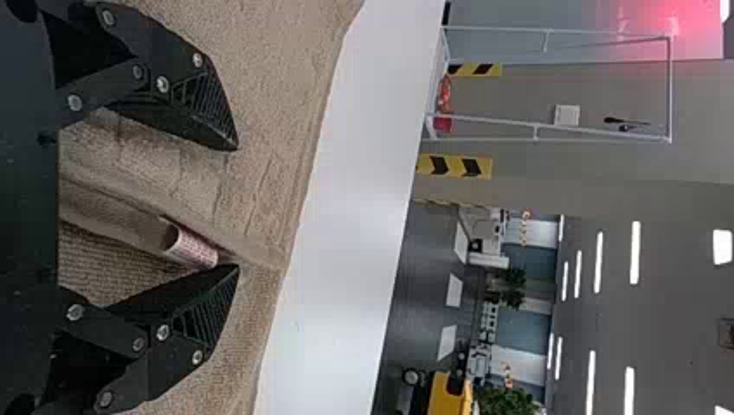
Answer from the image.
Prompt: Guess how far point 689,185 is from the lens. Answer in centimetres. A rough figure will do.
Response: Close to 181 cm.

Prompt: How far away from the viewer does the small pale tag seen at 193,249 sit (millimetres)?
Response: Somewhere near 176 mm.

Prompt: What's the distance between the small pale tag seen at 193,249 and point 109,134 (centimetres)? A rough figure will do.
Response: Approximately 6 cm.

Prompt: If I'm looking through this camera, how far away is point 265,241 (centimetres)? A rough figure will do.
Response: Maybe 23 cm.

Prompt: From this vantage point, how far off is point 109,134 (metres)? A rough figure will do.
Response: I'd estimate 0.15 m.

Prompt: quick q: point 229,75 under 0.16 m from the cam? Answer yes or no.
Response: no

